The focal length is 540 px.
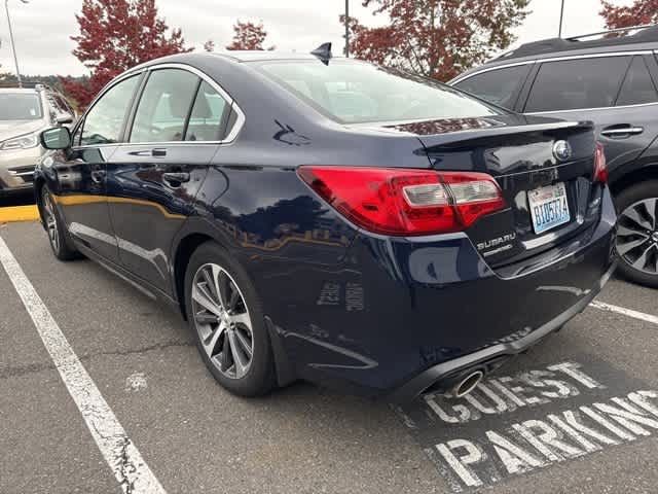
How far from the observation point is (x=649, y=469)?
6.77 ft

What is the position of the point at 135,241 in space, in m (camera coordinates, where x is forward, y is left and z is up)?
(3.20, 1.14, 0.03)

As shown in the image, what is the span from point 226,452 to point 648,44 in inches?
149

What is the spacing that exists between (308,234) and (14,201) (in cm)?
794

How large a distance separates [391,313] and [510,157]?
29.5 inches

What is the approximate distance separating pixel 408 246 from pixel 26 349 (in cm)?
259

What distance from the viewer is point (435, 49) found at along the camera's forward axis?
15.7 m

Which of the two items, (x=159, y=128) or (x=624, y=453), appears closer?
(x=624, y=453)

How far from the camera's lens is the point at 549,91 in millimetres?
4219

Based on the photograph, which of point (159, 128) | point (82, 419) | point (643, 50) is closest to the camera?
point (82, 419)

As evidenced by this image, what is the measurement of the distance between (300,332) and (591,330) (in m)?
2.03

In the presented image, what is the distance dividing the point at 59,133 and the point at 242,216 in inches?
105

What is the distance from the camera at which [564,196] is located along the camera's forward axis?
2354mm

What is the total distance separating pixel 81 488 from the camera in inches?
81.6

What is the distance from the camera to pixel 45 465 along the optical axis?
2.20 m

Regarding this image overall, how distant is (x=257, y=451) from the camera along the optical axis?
7.41 ft

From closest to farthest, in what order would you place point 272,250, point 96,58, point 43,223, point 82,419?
point 272,250 → point 82,419 → point 43,223 → point 96,58

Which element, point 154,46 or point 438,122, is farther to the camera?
point 154,46

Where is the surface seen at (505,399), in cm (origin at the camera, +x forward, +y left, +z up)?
(254, -82, -71)

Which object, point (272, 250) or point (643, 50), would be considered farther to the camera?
point (643, 50)

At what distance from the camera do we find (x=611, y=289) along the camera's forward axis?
12.9 feet

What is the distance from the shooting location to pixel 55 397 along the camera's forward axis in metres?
2.70

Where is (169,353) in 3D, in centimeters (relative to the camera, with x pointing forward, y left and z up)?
(316, 93, -62)
